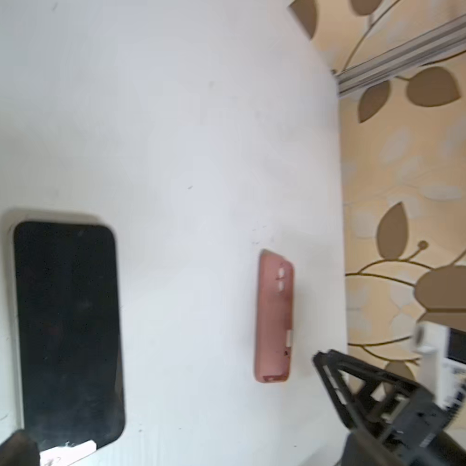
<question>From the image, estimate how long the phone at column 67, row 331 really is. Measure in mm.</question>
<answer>152 millimeters</answer>
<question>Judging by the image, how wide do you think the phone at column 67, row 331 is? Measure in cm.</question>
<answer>6.8 centimeters</answer>
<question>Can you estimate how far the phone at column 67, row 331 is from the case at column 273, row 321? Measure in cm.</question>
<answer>27.9 centimeters</answer>
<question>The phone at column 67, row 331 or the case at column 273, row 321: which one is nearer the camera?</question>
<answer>the phone</answer>
